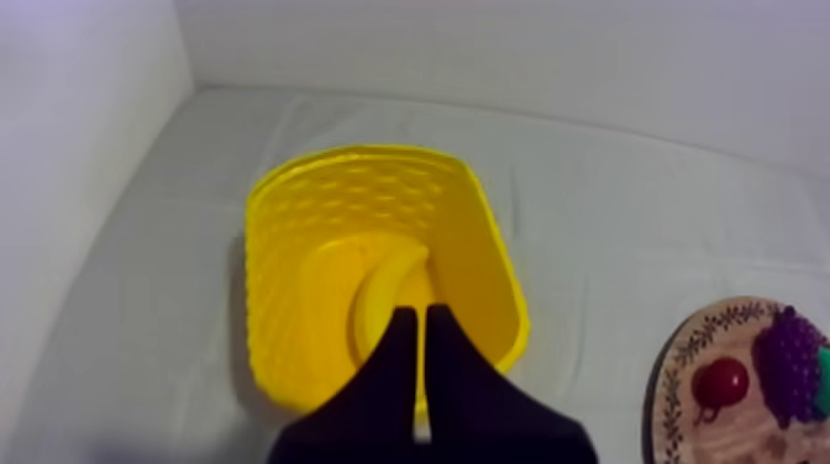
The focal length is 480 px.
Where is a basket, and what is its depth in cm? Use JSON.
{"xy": [292, 247], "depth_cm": 44.4}
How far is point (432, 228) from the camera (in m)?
0.459
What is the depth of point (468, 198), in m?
0.399
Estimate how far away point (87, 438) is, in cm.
34.3
